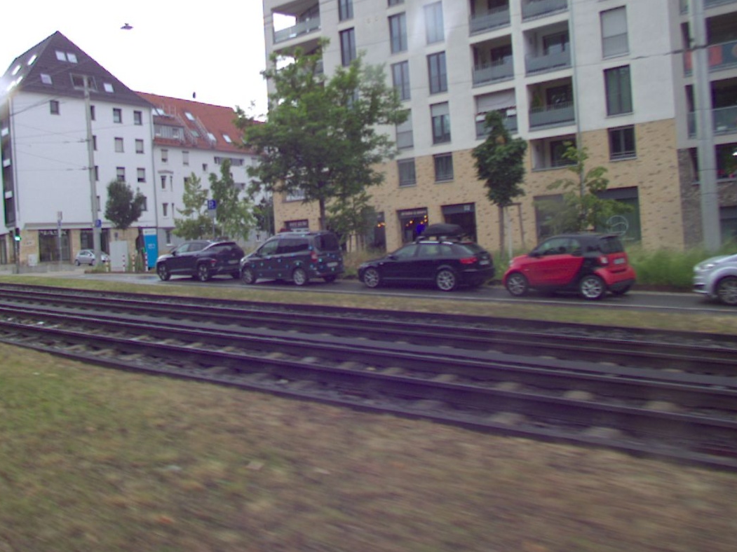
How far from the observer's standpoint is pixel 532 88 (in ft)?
131

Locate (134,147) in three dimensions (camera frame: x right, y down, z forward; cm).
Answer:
(-2507, -1342, 7205)

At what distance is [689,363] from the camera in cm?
802

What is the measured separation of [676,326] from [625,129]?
28466 millimetres

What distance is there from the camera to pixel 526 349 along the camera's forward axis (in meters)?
8.97

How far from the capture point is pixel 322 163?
25855 mm

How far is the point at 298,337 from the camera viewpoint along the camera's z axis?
394 inches

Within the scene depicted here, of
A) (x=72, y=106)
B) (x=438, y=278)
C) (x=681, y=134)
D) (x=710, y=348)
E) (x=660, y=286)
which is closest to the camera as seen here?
(x=710, y=348)

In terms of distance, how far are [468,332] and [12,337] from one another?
278 inches

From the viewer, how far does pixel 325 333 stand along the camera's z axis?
35.4ft

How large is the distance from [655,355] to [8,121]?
222 feet

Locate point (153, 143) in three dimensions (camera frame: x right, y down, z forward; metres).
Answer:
(-23.70, -14.19, 74.11)

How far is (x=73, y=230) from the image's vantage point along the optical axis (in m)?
66.0

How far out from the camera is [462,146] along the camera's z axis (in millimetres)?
40835

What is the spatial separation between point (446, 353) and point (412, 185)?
34.9 m

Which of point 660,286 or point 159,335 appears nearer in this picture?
point 159,335

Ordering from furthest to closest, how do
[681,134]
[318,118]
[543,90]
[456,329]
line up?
[543,90] → [681,134] → [318,118] → [456,329]

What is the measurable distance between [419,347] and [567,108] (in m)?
31.5

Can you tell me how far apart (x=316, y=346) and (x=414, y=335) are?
248cm

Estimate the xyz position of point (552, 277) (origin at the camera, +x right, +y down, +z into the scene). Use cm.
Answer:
(438, 0, 1804)

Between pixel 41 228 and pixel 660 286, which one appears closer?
pixel 660 286

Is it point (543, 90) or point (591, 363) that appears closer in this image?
point (591, 363)

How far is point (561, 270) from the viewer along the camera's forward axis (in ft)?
58.6
